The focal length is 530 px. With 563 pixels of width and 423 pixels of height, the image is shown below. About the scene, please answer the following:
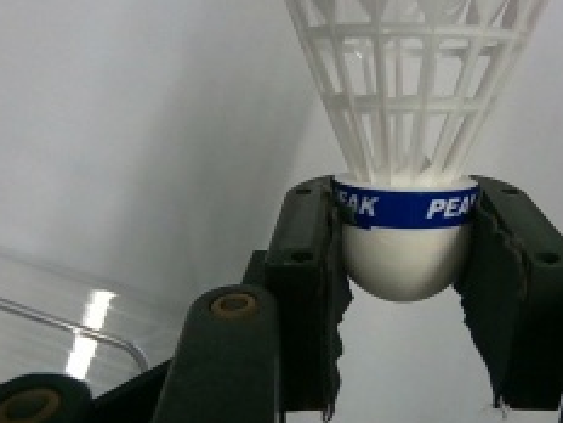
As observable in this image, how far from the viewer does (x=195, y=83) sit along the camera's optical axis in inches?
9.67

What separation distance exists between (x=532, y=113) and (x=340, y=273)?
179 millimetres

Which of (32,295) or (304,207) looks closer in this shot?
(304,207)

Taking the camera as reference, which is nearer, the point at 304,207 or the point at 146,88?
the point at 304,207

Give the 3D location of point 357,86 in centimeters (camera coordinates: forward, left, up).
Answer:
(8.5, -1.3, 2.1)

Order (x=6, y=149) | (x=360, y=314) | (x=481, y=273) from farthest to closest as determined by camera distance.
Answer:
1. (x=6, y=149)
2. (x=360, y=314)
3. (x=481, y=273)

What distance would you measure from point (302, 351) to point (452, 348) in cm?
16.7

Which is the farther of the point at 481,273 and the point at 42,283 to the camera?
the point at 42,283

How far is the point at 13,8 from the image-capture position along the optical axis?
25.7 cm

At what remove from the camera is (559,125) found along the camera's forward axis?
22.6 centimetres

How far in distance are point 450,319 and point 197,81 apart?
0.512 feet

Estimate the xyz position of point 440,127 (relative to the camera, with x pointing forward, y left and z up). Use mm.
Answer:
(87, -27, 14)

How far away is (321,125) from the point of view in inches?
9.37

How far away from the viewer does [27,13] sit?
0.840ft

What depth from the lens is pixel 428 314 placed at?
0.746ft

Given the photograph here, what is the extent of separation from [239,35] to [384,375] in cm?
16.6

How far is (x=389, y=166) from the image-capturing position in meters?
0.09

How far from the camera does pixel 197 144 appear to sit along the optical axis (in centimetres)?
24.4

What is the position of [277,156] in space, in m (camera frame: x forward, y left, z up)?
(0.239, 0.001, 0.025)

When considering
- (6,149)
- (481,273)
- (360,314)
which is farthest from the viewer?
(6,149)

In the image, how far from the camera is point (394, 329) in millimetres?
229

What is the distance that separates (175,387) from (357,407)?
0.613 feet

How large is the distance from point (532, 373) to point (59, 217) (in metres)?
0.22
